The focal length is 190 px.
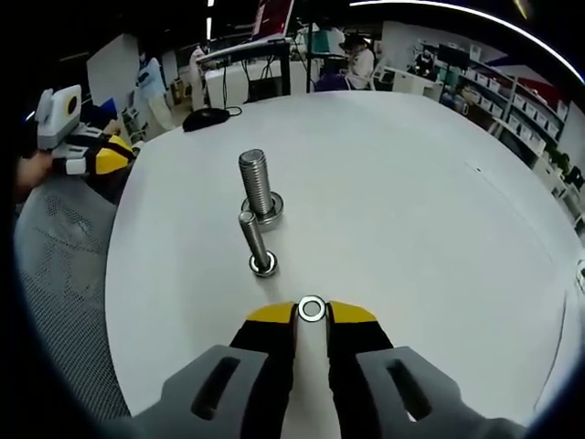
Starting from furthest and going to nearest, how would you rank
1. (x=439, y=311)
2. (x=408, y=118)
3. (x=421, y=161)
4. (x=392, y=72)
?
(x=392, y=72) → (x=408, y=118) → (x=421, y=161) → (x=439, y=311)

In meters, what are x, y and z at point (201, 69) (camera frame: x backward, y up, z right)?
(-2.261, 2.590, -1.813)

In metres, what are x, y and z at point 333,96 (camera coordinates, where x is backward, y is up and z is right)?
(-0.470, 0.346, 0.081)

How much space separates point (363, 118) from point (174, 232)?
38.3 cm

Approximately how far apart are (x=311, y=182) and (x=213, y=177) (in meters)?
0.12

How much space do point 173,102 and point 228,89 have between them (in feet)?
10.60

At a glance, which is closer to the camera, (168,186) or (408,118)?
(168,186)

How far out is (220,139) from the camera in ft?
0.95

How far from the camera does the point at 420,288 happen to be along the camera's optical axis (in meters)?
0.12

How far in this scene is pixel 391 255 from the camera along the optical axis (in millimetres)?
145

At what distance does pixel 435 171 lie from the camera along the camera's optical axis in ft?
0.75

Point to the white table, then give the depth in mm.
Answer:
[411,201], 186 mm

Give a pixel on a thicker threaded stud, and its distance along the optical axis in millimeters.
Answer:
(259, 187), 135 millimeters

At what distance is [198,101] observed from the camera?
2603mm

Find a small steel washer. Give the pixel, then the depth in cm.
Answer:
(312, 309), 11.8 cm

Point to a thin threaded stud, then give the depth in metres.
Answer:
(256,243), 0.109 metres

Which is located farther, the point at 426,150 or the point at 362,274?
the point at 426,150

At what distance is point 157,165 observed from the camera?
0.25 m

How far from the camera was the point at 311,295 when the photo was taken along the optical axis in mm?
125

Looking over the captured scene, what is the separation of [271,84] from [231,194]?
5.992 feet

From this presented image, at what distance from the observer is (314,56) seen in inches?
49.26
